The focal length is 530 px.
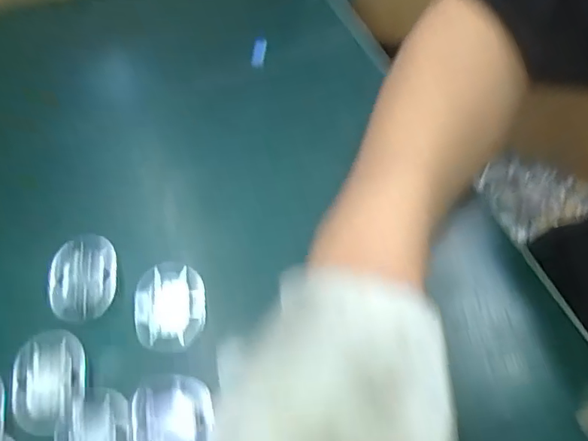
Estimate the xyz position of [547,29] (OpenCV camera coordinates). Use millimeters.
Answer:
(135, -101, 281)

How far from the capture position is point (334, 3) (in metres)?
0.436

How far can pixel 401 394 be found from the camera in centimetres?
16.3

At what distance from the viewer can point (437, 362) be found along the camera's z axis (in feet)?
0.562

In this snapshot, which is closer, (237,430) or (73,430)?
(237,430)

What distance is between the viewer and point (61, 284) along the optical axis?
0.304 metres

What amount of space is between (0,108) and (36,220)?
122 mm

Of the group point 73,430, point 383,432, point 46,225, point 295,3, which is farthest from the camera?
point 46,225

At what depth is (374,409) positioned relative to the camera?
161 mm

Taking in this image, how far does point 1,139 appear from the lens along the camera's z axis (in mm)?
503

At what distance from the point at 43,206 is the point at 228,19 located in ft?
0.907

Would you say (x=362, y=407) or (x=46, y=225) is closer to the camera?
(x=362, y=407)

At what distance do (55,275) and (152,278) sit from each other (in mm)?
56

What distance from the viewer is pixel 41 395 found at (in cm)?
27.5

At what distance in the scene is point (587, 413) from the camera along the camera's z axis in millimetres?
273

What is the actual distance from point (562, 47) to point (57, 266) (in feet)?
0.994

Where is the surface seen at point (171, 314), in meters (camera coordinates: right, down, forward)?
(-0.069, 0.053, 0.295)

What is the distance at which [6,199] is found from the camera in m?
0.530

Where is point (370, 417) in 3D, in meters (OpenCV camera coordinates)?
(0.023, 0.060, 0.160)

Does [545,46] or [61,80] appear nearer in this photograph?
[545,46]

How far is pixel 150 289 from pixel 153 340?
0.029m

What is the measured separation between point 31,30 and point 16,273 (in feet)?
0.844

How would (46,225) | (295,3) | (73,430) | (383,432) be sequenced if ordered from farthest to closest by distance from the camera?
(46,225) → (295,3) → (73,430) → (383,432)
